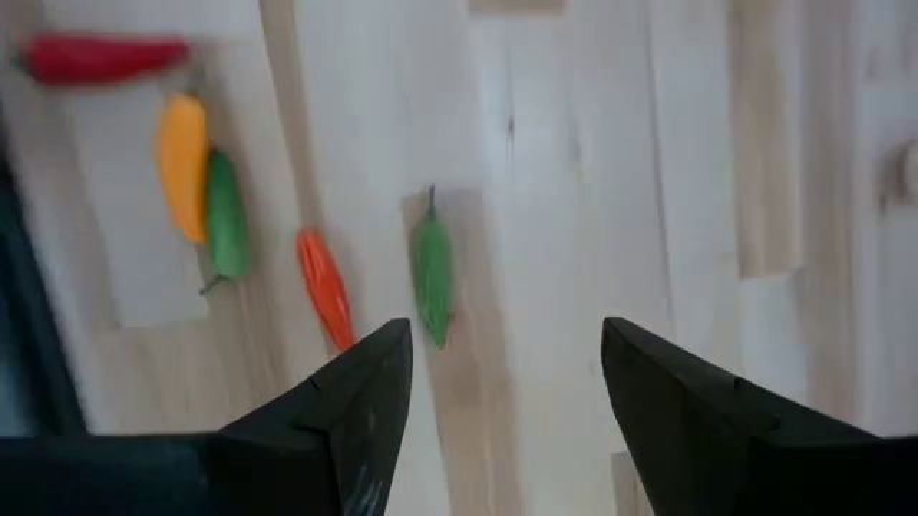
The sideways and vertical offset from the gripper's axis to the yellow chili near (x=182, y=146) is 12 cm left and 4 cm up.
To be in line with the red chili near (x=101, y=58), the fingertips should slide 14 cm left.
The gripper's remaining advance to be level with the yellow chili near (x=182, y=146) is 8 cm.
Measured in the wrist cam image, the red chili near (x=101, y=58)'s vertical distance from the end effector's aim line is 7 cm up.
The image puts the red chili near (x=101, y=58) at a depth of 17 cm.
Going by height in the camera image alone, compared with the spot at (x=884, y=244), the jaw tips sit lower.
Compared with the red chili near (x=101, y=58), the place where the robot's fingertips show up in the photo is lower.
